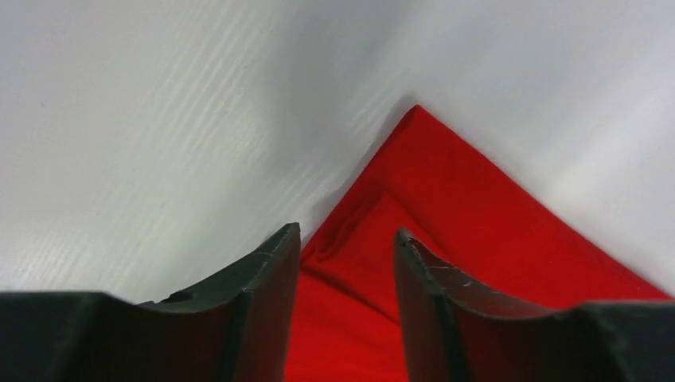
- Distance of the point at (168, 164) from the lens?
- 17.0 centimeters.
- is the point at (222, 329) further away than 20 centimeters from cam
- No.
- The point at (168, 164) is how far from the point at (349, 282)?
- 11.4 centimeters.
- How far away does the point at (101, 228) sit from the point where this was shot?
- 18.1 centimeters.
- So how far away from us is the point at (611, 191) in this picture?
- 18.5 centimeters.
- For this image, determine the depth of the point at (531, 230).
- 19.1 centimeters.
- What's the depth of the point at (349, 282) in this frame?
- 19.6 centimeters.
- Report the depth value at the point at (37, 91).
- 15.5 centimeters.
